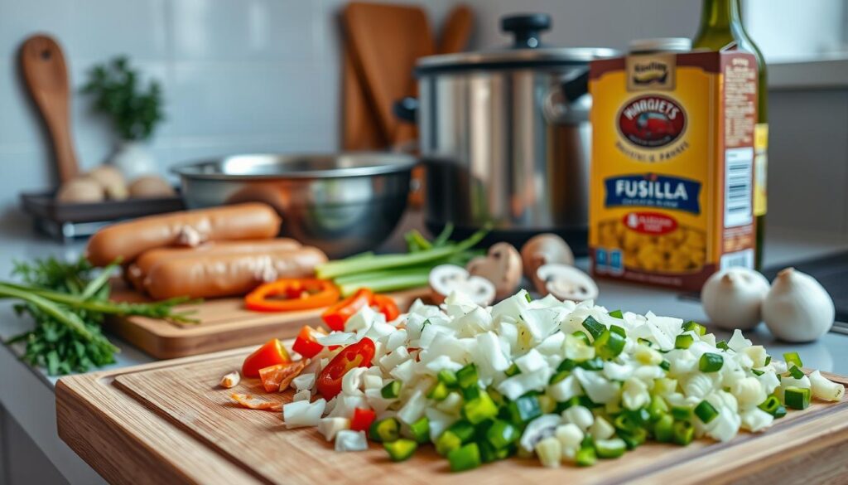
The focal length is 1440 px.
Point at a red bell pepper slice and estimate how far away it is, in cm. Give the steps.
Location: (291, 295)
Opposite edges: (244, 300), (338, 290)
Span in the image = sqrt((338 - 244)**2 + (300 - 290)**2) = 95 px
Actual span ~ 7.6 cm
Distance = focal length * actual span / span in the image = 1440 * 7.6 / 95 = 115.2 cm
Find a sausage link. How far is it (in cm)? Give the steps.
Location: (182, 230)
Opposite edges: (85, 249), (279, 216)
Span in the image = sqrt((279 - 85)**2 + (249 - 216)**2) = 197 px
Actual span ~ 16.5 cm
Distance = focal length * actual span / span in the image = 1440 * 16.5 / 197 = 120.6 cm
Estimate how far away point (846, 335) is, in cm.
105.9
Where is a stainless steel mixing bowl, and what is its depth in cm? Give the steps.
Location: (310, 194)
Opposite edges: (173, 170), (405, 204)
Span in the image = sqrt((405 - 173)**2 + (204 - 170)**2) = 234 px
Actual span ~ 21.3 cm
Distance = focal length * actual span / span in the image = 1440 * 21.3 / 234 = 131.1 cm
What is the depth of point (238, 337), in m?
1.082
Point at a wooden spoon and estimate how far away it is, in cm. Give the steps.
Location: (50, 96)
Opposite edges: (37, 35), (69, 179)
Span in the image = sqrt((69 - 37)**2 + (179 - 35)**2) = 148 px
Actual span ~ 17.0 cm
Distance = focal length * actual span / span in the image = 1440 * 17.0 / 148 = 165.4 cm
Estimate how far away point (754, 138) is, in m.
1.182
